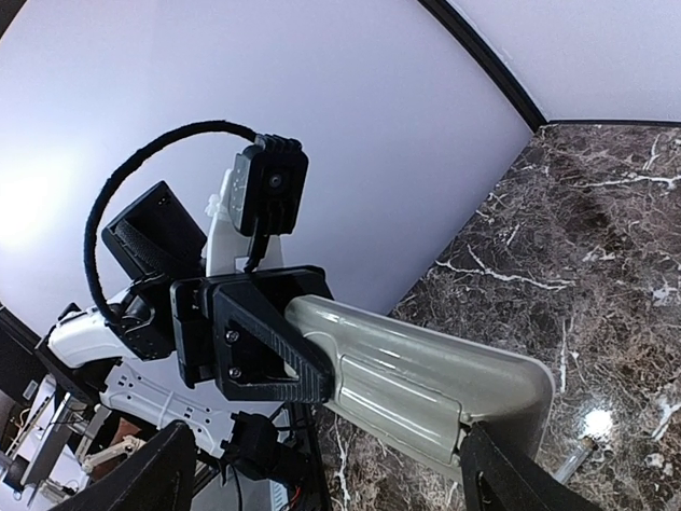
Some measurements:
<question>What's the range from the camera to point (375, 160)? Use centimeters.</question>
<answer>Approx. 62.5cm.</answer>
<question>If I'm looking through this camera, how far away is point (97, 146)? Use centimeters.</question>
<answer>Approx. 51.9cm.</answer>
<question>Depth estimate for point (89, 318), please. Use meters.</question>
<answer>Approx. 0.333m.</answer>
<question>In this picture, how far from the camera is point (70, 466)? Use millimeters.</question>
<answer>Approx. 2693mm.</answer>
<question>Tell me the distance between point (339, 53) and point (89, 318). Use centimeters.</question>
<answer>Approx. 54.8cm.</answer>
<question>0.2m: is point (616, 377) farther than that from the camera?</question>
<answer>Yes.</answer>
